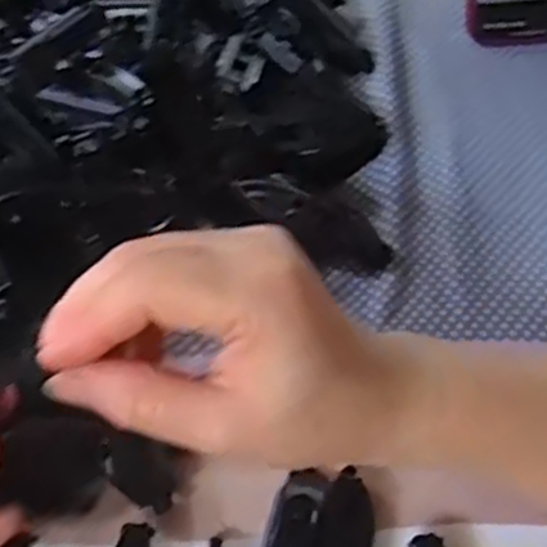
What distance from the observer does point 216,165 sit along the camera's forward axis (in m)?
0.437

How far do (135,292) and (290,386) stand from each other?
5.2 cm

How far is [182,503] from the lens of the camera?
34.7cm

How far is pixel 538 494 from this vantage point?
0.336 m

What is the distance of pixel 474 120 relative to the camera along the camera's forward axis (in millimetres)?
484

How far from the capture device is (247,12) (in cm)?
49.3

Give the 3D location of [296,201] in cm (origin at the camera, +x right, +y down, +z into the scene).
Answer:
(1.1, -3.3, 40.9)

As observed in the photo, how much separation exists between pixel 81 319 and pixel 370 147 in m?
0.236

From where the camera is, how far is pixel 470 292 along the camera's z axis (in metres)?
0.411

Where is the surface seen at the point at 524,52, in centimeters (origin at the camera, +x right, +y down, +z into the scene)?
(14.9, -13.1, 51.8)

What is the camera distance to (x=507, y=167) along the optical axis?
457mm

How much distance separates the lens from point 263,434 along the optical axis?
0.266m

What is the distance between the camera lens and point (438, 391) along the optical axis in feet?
0.963

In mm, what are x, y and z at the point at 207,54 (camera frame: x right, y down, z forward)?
(-33, -111, 448)
